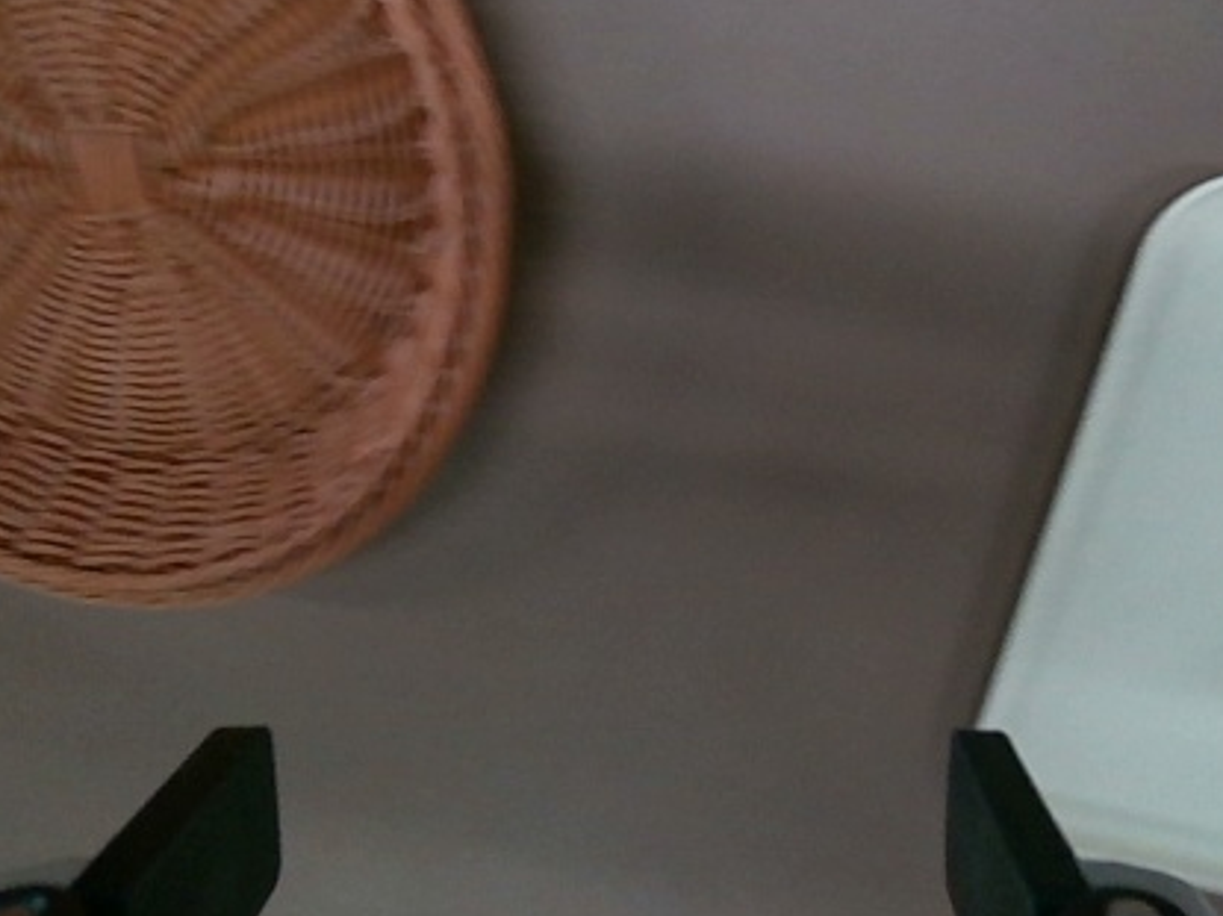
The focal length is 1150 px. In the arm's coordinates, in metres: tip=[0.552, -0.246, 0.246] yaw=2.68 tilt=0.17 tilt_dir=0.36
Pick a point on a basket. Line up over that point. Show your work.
Basket: pixel (110, 131)
Where the gripper would land: (748, 325)
Error right in the image ~ -0.217 m
Error up in the image ~ 0.070 m
Image right, in the arm's axes = (cos(yaw), sin(yaw)) = (cos(2.68), sin(2.68)) = (-0.895, 0.445)
Image up, in the arm's axes = (-sin(yaw), cos(yaw)) = (-0.445, -0.895)
Move = error right * image right + error up * image up = -0.217 * (-0.895, 0.445) + 0.070 * (-0.445, -0.895) = (0.163, -0.159) m
New position = tip + move = (0.552, -0.246) + (0.163, -0.159) = (0.715, -0.405) m
Length of the move = sqrt(0.163**2 + (-0.159)**2) = 0.228 m
Lined up before the move (within 0.02 m)? 0.228 >= 0.02, so no
